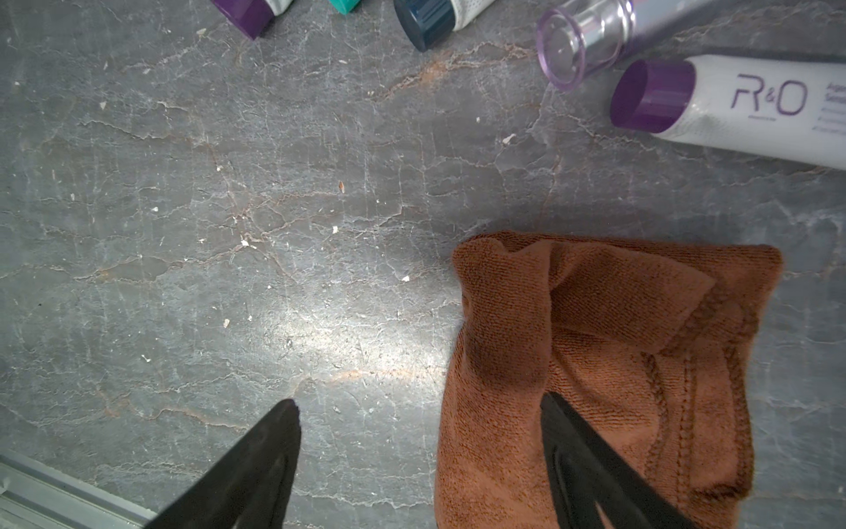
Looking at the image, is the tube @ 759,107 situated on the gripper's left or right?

Right

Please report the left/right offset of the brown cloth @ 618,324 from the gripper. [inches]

Right by 3.3 inches

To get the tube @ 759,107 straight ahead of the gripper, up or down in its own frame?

Up

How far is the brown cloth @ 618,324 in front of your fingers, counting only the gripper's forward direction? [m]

Roughly 0.038 meters

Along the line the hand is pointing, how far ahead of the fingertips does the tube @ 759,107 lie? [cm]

Roughly 7.4 centimeters

